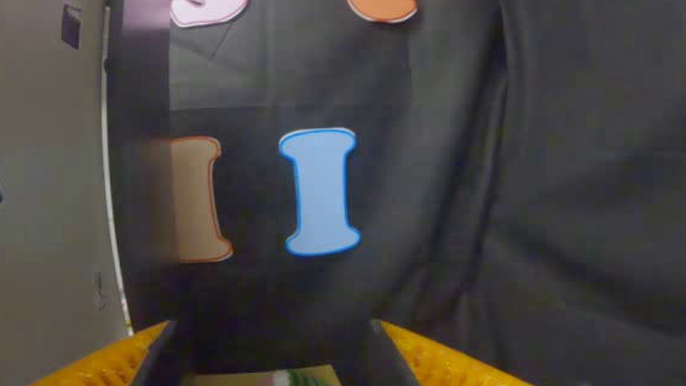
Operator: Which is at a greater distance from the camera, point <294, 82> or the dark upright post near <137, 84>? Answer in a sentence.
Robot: Point <294, 82> is the farther one.
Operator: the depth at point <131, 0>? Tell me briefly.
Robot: Looks like 0.347 meters.
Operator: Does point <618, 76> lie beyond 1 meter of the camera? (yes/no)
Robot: No
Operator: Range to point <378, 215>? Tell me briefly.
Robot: Around 0.887 meters.
